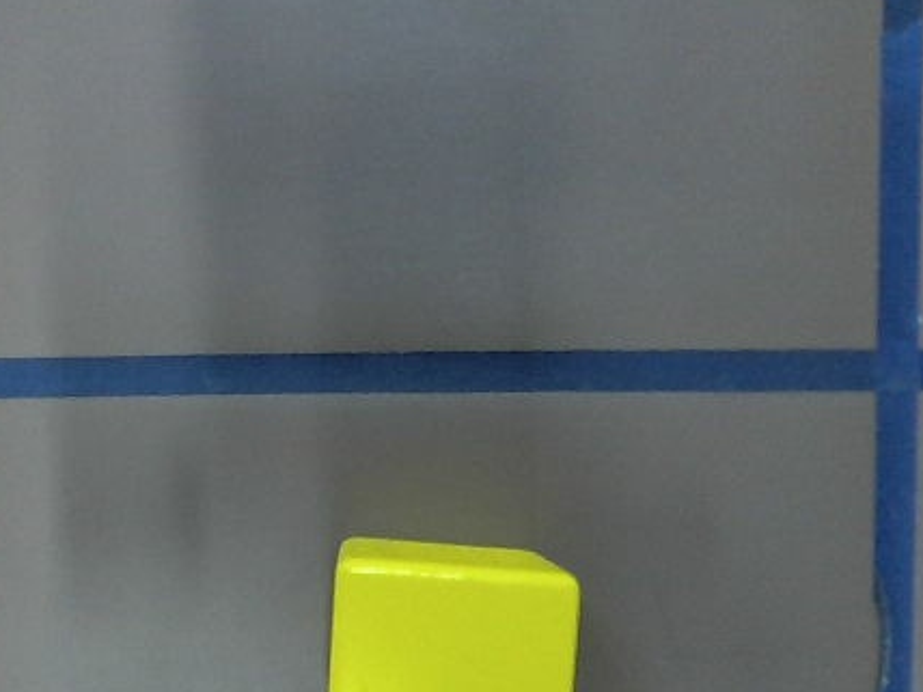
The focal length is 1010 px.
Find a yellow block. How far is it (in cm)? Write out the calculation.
Pixel: (453, 637)
Endpoints: (330, 667), (571, 686)
Size in the image = √((571 - 330)² + (686 - 667)²) = 242 px
Actual size ≈ 4.9 cm
Depth = focal length × actual size / size in the image = 1010 × 4.9 / 242 = 20.5 cm
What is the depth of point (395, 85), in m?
0.25
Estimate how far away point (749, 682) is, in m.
0.25
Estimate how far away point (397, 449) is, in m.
0.25
